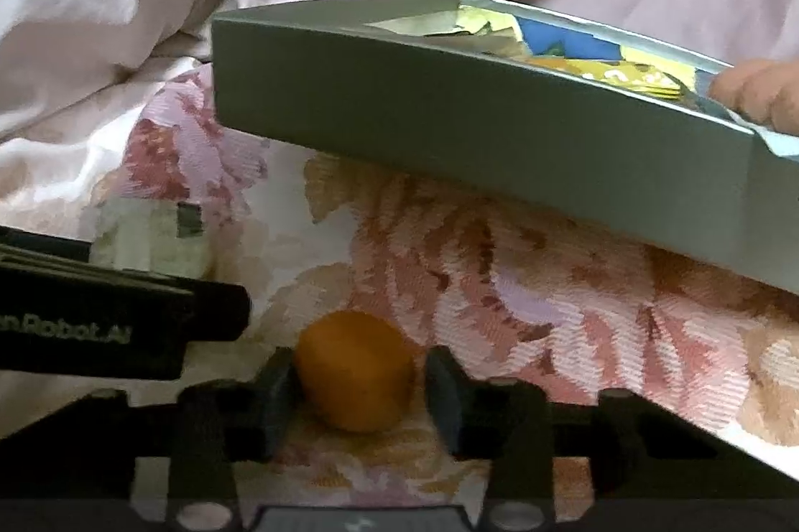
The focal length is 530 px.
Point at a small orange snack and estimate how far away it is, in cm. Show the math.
Location: (354, 365)
Edge pixels: (294, 362), (414, 381)
Size in the image = sqrt((414 - 294)**2 + (381 - 362)**2) = 121 px
Actual size ~ 3.0 cm
Distance = focal length * actual size / size in the image = 530 * 3.0 / 121 = 13.1 cm
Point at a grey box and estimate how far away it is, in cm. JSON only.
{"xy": [673, 177], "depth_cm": 10.6}
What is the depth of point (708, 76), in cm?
28.4
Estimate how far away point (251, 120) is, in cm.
16.0
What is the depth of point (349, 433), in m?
0.14
